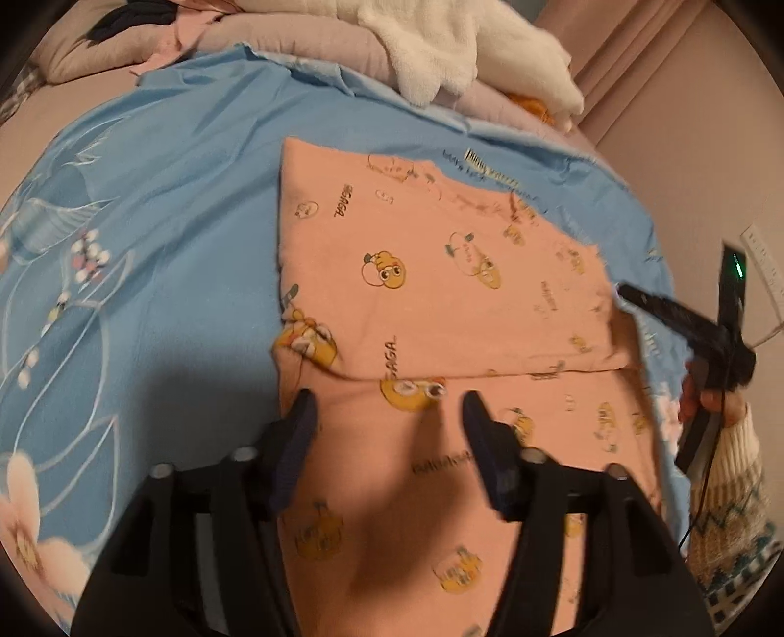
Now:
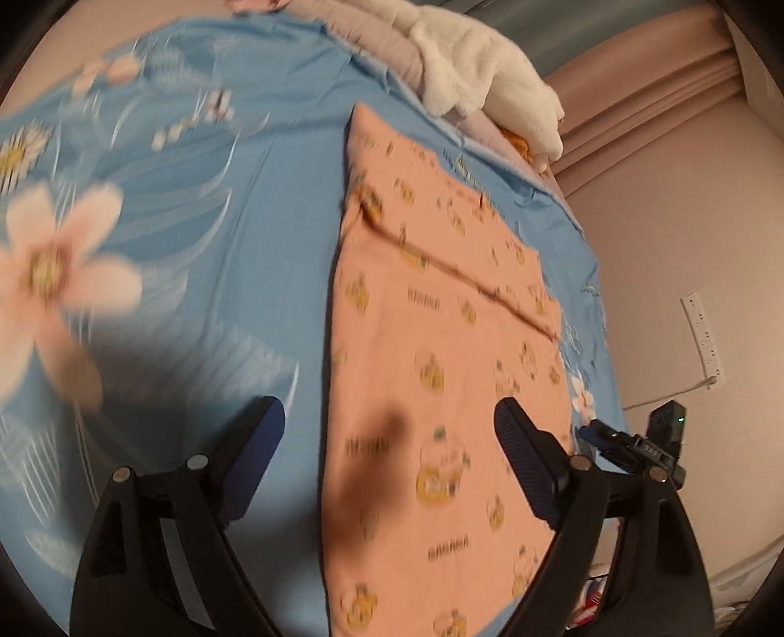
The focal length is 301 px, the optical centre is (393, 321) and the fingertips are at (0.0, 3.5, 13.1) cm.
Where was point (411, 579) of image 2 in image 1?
out of view
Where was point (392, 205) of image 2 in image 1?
[363, 313]
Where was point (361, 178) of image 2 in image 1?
[291, 299]
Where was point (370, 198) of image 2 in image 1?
[310, 334]
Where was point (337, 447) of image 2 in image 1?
out of view
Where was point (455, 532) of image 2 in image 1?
out of view
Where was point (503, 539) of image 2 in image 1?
out of view
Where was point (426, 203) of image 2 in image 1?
[427, 265]
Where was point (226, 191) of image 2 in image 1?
[110, 416]
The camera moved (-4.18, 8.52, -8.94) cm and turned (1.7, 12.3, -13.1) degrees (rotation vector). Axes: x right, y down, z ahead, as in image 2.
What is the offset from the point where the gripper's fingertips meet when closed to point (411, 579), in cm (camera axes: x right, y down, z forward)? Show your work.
Same point in image 1: out of view, so can't triangulate
Estimated depth ≈ 11.1 cm
Right of the camera ≈ 0.9 cm
Down from the camera ≈ 13.2 cm
Offset = (right, down, depth) - fingertips = (0.9, 13.2, 11.1) - (0.0, 3.5, 13.1) = (0.9, 9.7, -2.0) cm
If I closed now, would that point be between the fingertips? no
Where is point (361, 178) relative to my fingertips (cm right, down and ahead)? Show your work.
Same point in image 1: (291, 299)
Lens distortion: small
With the camera's turn undone = (291, 299) rotated by (-1.7, -12.3, 13.1) degrees = (221, 274)
Shift in x = 221 - 361 = -140 px
Pixels from centre = 221 - 393 = -172 px
Depth = (focal length · move right - pixels from centre · move ahead) / shift = (301 · (-4.18) - (-172) · (-8.94)) / (-140) = (-1258.18 - 1537.68) / (-140) = -2795.86 / (-140) = 20.0 cm
Right of the camera ≈ -2.3 cm
Down from the camera ≈ -10.4 cm
Offset = (right, down, depth) - fingertips = (-2.3, -10.4, 20.0) - (0.0, 3.5, 13.1) = (-2.3, -13.9, 6.9) cm
If I closed now, would that point be between the fingertips? no
